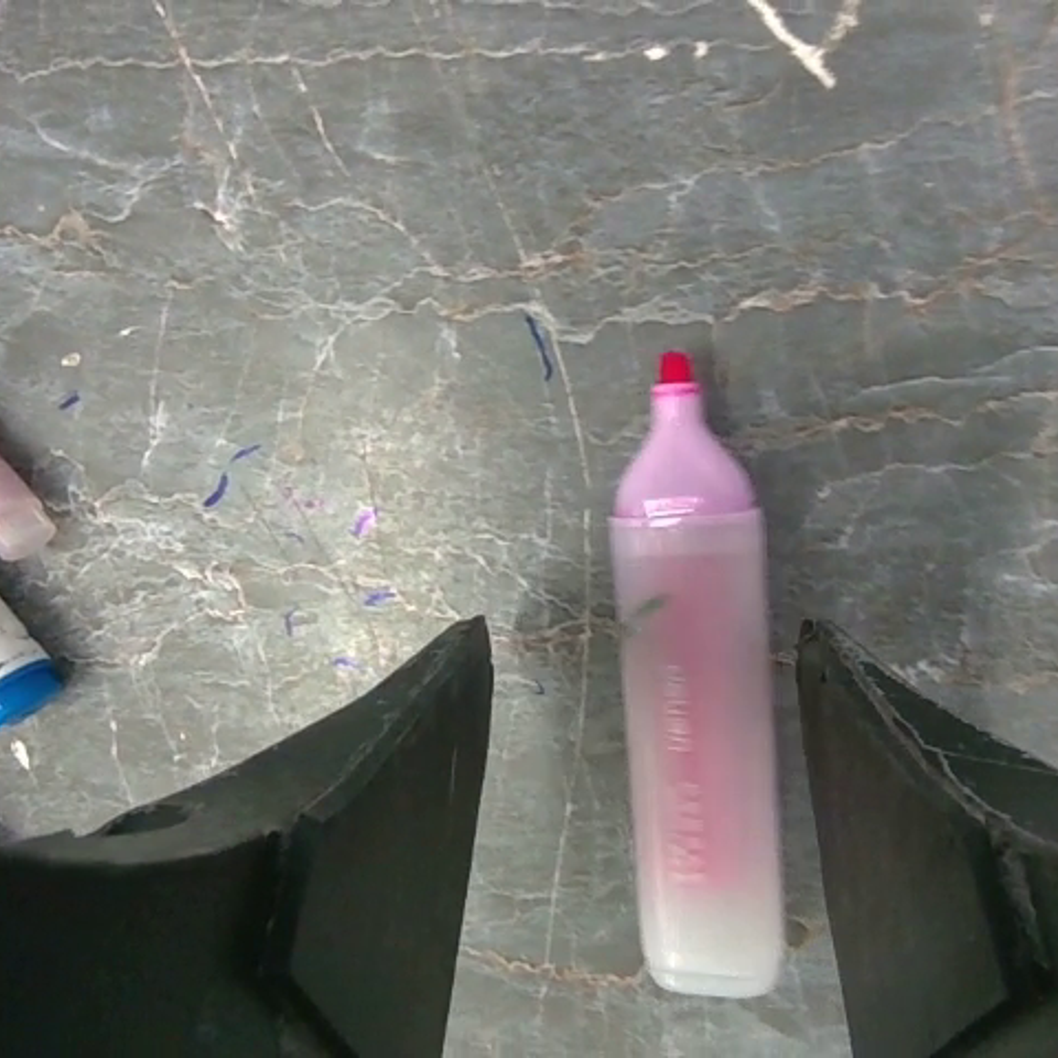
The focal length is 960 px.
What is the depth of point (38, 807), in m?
0.178
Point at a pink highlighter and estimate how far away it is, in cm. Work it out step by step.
Pixel: (688, 519)
Edge pixels: (678, 353), (711, 995)
Span in pixels = √((711 − 678)² + (995 − 353)²) = 643 px
Actual span ≈ 10.2 cm
Distance from the camera = focal length × actual span / span in pixels = 960 × 10.2 / 643 = 15.2 cm
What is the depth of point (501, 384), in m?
0.159
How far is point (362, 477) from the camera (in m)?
0.163
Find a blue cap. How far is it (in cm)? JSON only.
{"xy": [25, 688], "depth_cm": 16.6}
